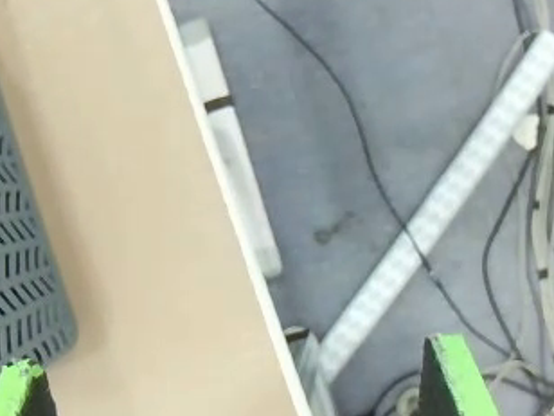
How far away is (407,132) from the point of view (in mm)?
1247

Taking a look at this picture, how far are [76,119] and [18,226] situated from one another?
73 mm

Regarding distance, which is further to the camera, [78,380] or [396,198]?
[396,198]

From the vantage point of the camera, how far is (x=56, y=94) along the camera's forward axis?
0.379 metres

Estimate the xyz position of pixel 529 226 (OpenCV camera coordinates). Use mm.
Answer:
(496, 34, 1224)

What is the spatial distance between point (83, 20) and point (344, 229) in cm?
95.1

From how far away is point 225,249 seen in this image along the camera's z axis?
372mm

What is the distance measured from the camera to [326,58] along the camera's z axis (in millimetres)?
1257

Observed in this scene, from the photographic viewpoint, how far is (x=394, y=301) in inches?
50.03

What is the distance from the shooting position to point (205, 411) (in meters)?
0.380

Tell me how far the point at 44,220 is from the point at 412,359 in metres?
1.024

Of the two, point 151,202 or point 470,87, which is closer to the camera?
point 151,202

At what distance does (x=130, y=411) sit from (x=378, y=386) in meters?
0.975

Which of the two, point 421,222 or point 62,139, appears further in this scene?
point 421,222

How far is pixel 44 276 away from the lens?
0.364m

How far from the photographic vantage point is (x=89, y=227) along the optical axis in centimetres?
38.1

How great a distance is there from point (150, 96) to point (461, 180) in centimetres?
95.0

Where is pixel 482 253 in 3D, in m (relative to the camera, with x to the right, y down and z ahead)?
(0.403, 0.087, 1.240)

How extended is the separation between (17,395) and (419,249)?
3.902ft

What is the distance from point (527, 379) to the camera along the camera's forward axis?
123.3cm

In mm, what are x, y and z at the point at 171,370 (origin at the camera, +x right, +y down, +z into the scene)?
(-63, 97, 381)
